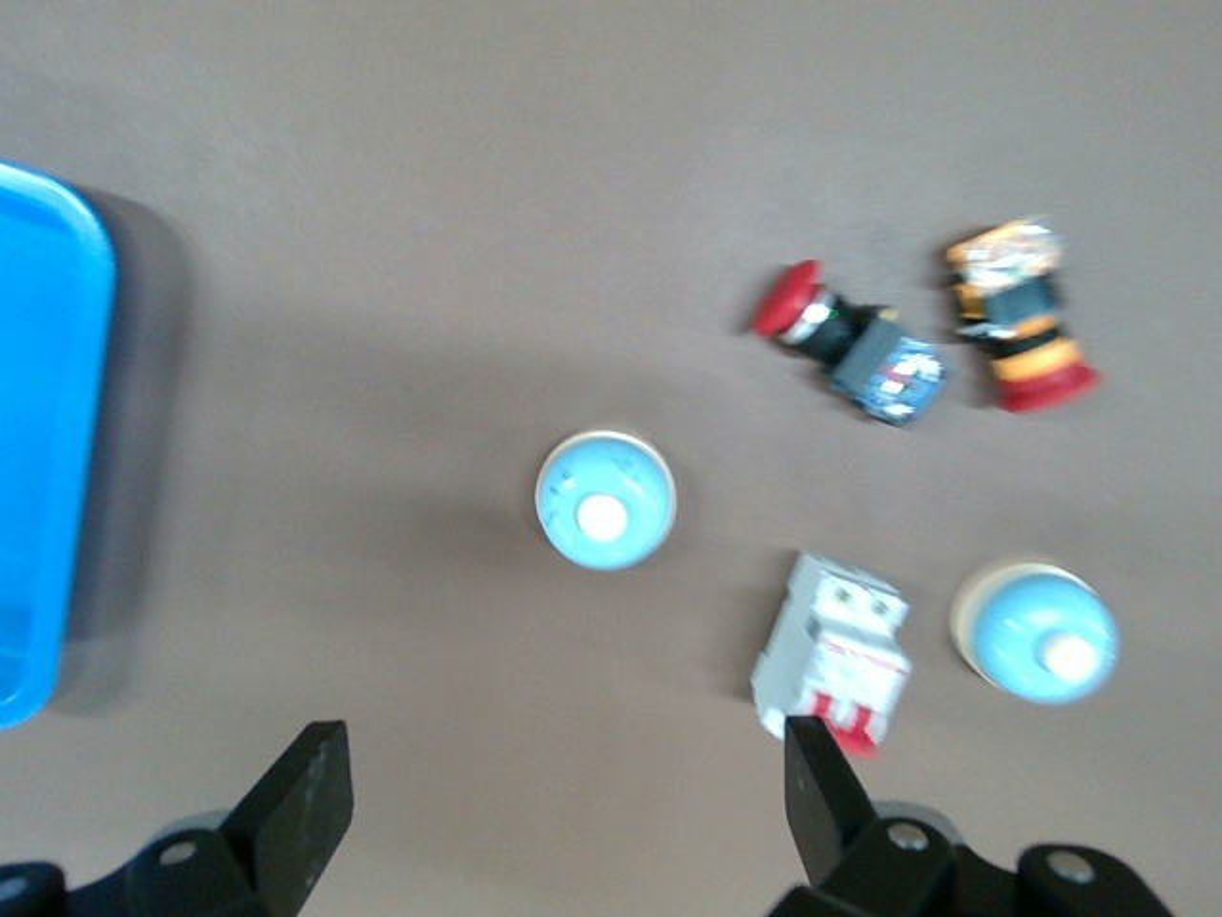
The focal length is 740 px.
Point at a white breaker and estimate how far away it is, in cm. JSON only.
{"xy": [831, 646], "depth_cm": 29.4}
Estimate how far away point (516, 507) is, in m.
0.353
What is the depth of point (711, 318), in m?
0.333
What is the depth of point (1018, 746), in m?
0.366
